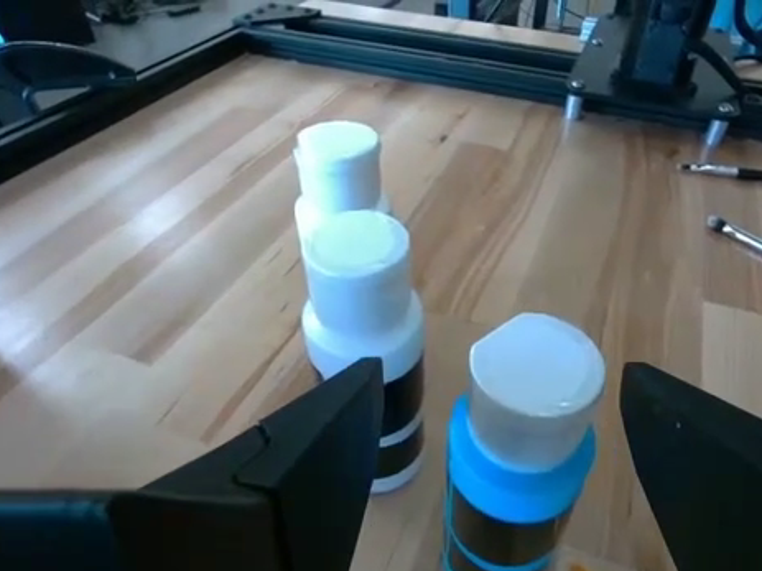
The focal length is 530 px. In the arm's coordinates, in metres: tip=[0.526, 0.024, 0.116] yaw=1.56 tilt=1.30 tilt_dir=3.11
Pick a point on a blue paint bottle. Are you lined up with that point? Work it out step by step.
Blue paint bottle: at (527, 445)
Where the gripper would land if lowered straight down: (505, 393)
Offset right in the image ≈ 0.005 m
Offset up in the image ≈ -0.010 m
Image right, in the arm's axes = (cos(yaw), sin(yaw)) = (cos(1.56), sin(1.56)) = (0.011, 1.000)
Image up, in the arm's axes = (-sin(yaw), cos(yaw)) = (-1.000, 0.011)
Move = offset right * image right + offset up * image up = 0.005 * (0.011, 1.000) + (-0.010) * (-1.000, 0.011) = (0.010, 0.005) m
Goal = tip + move = (0.526, 0.024) + (0.010, 0.005) = (0.536, 0.029) m
Length of the move = sqrt(0.010^2 + 0.005^2) = 0.011 m
Lined up (within 0.02 m)? 0.011 < 0.02, so yes
